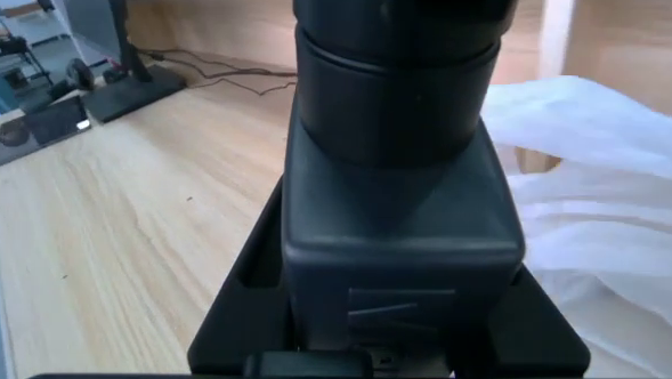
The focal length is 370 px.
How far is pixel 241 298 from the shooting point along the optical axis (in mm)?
76

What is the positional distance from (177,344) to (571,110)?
0.30 metres

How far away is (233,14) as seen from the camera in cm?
73.1

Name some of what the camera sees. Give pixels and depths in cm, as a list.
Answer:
- bottle (398, 190): 6.5 cm
- bag (616, 212): 19.9 cm

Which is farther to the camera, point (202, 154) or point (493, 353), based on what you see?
point (202, 154)

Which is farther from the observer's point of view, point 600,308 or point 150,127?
point 150,127

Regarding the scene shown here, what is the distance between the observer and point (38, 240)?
42.4 centimetres

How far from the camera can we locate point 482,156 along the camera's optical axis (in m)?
0.07

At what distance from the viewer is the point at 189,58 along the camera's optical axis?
91.2 centimetres

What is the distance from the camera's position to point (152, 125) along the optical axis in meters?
0.63

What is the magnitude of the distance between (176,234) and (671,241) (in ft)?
1.27

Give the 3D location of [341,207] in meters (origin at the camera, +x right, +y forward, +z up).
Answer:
(0.001, 0.063, -0.003)

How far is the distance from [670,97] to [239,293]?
1.269 feet

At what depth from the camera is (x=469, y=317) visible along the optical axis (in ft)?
0.22

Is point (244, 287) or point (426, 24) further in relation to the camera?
point (244, 287)

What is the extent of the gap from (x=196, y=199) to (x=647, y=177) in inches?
15.66

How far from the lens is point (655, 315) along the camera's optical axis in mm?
202

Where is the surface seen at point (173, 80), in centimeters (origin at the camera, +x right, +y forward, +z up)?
(-33.0, 75.5, 22.2)
